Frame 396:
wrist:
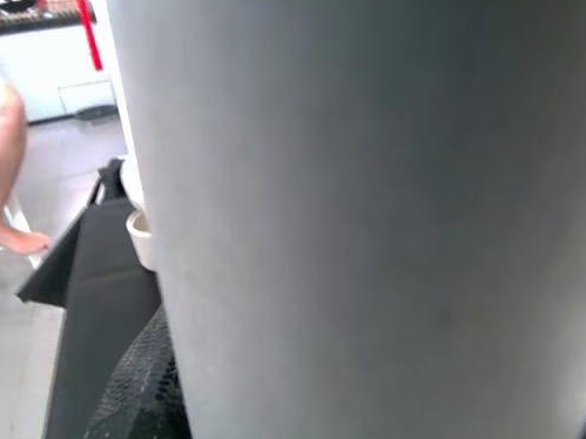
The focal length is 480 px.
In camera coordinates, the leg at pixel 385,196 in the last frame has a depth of 4.5 cm.
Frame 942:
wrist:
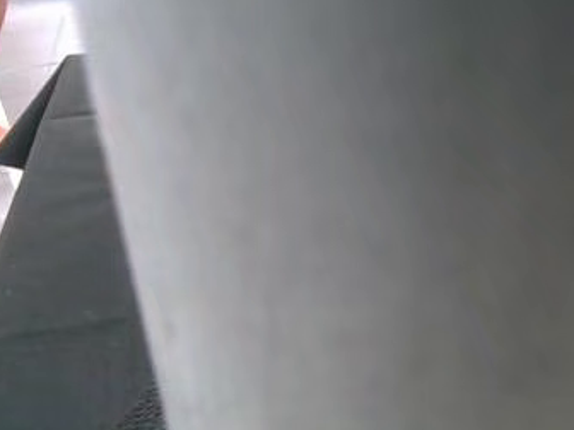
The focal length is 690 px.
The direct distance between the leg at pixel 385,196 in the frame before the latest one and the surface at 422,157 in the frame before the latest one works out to 0.5 cm.
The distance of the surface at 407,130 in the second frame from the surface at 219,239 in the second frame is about 1.7 cm.
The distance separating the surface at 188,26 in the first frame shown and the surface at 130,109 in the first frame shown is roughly 1.4 cm.
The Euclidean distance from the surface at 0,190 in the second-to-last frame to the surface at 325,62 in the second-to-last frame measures 137.1 cm.
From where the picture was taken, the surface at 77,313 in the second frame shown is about 30.2 cm away.
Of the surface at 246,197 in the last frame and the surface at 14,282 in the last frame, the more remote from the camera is the surface at 14,282 in the last frame.
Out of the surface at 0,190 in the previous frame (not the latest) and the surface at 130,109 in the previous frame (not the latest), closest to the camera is the surface at 130,109 in the previous frame (not the latest).
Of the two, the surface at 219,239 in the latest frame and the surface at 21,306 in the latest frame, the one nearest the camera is the surface at 219,239 in the latest frame.
